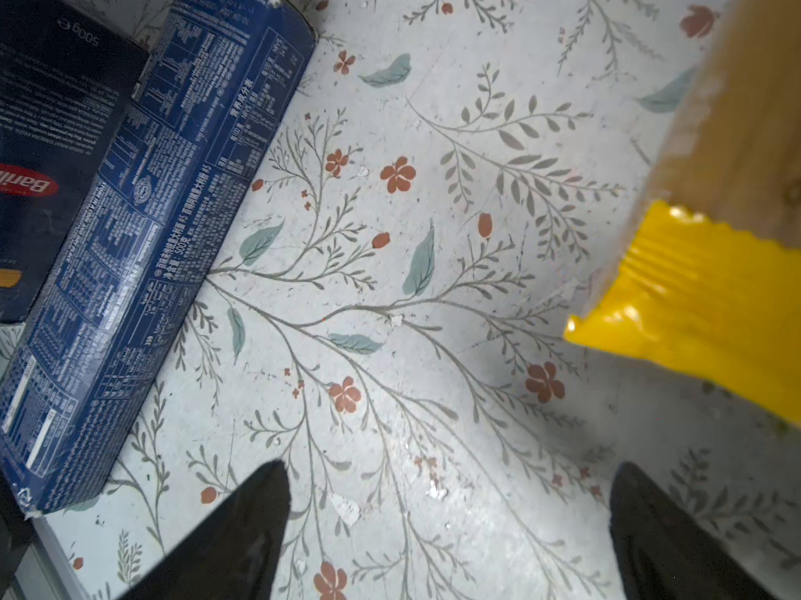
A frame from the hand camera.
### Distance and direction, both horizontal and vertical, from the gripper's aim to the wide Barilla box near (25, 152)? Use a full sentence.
To line the gripper up with the wide Barilla box near (25, 152), it should move 24.1 cm to the left and 4.2 cm up.

